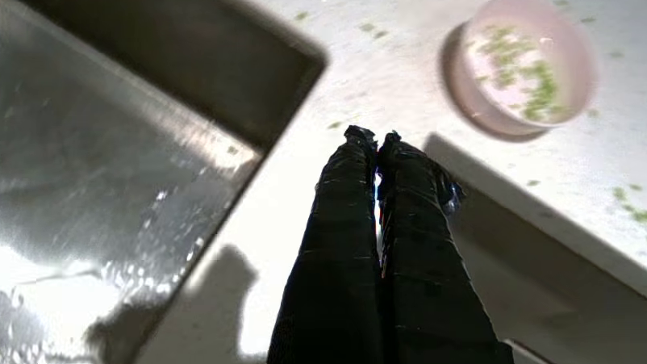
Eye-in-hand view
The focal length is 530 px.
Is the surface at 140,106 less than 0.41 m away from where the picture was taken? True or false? False.
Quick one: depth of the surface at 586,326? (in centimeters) 57.2 cm.
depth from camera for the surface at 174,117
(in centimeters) 60.6 cm.
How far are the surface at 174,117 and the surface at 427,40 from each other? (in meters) 0.303 m.
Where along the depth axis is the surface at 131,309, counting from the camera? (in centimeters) 54.1 cm.
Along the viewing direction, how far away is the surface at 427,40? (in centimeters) 45.8 cm.
